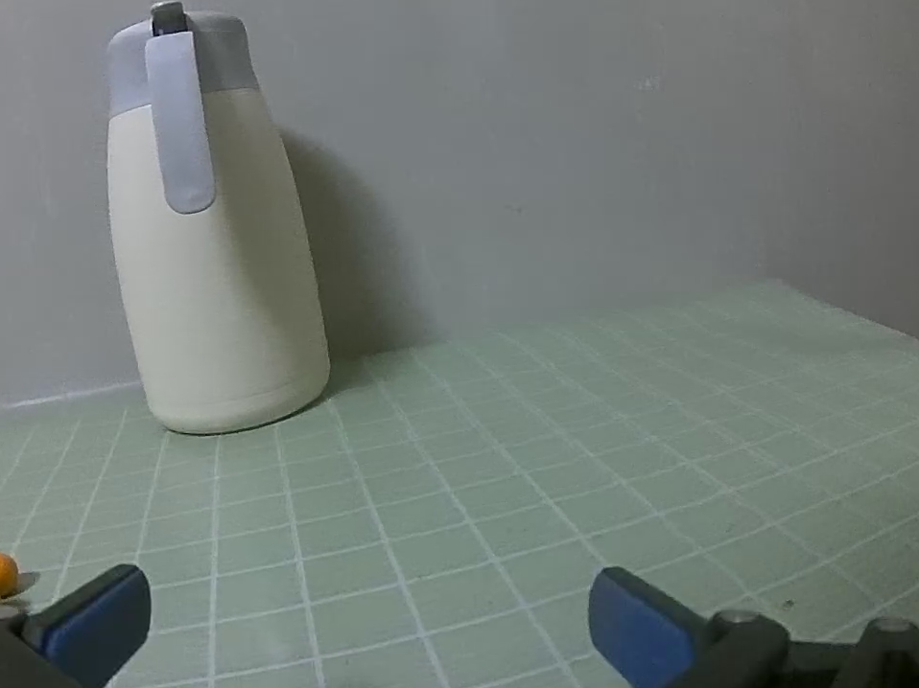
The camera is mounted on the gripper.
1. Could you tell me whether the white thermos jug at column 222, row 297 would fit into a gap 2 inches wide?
No.
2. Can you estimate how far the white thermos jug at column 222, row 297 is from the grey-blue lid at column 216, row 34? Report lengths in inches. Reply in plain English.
6.7 inches
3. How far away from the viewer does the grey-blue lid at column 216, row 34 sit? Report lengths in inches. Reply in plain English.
Looks like 15.7 inches.
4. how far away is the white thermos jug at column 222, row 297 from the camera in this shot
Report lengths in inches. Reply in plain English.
Roughly 17.0 inches from the viewpoint.
